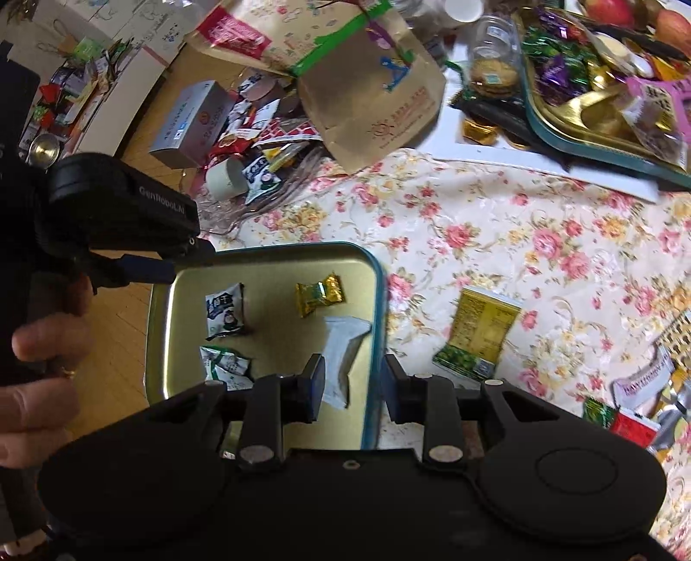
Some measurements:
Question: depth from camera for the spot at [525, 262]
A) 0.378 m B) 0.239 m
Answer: B)

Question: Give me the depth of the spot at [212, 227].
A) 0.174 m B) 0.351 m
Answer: B)

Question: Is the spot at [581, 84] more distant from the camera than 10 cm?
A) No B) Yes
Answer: B)

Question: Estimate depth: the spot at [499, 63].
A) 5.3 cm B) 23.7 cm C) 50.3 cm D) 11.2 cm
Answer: B)

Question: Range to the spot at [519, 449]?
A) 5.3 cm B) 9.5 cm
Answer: A)

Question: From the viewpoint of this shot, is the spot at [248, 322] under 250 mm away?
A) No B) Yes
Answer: A)

